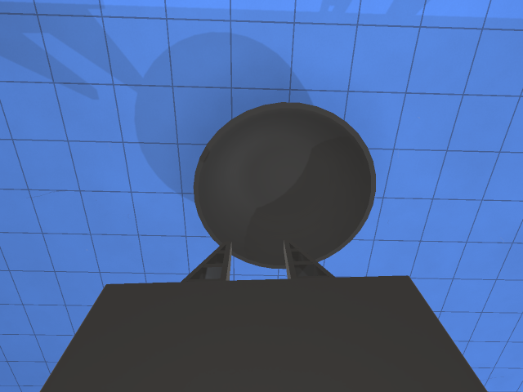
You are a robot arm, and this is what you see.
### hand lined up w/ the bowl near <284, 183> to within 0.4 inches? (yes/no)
No

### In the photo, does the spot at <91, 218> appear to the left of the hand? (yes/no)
Yes

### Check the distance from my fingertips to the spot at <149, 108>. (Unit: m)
0.12 metres

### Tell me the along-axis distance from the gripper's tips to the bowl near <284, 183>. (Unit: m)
0.06 metres

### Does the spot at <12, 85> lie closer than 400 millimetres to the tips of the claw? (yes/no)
Yes

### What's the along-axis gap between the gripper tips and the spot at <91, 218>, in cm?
7 centimetres

